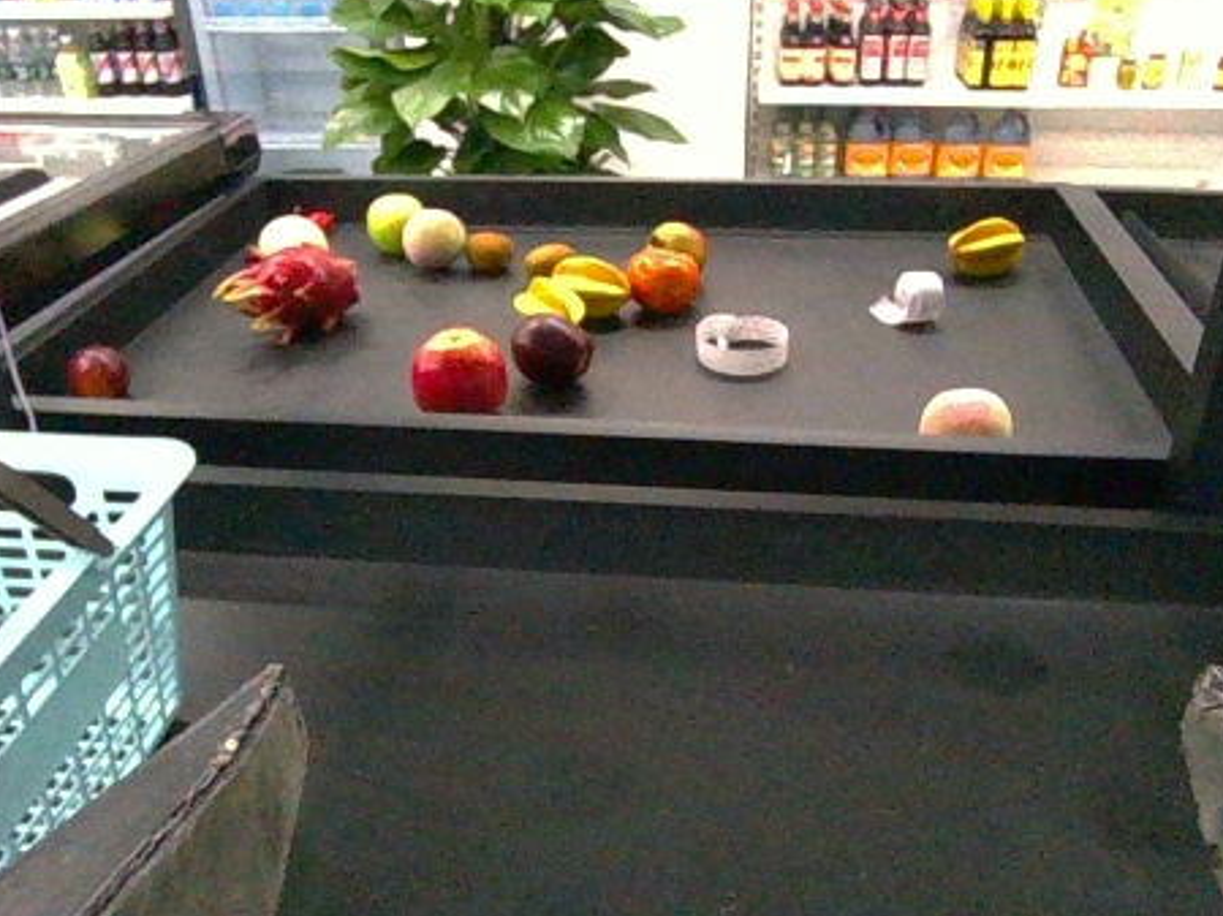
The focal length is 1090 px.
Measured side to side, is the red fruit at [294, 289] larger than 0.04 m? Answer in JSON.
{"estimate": true}
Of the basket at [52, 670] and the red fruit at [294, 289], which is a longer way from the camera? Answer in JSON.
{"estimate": "red fruit"}
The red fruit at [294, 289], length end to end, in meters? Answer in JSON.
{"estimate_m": 0.129}
